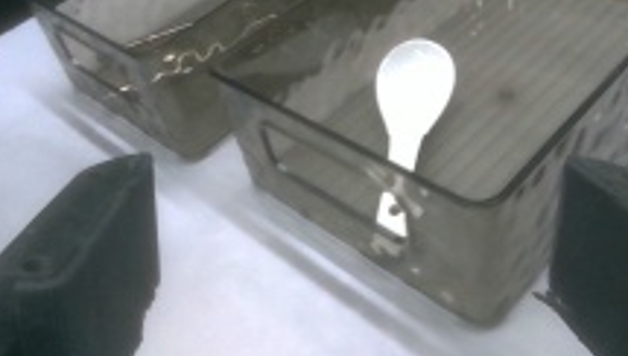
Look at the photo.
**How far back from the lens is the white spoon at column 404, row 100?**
0.339 m.

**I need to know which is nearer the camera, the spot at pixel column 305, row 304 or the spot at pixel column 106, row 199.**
The spot at pixel column 106, row 199.

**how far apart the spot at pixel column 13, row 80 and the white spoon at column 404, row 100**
0.302 m.

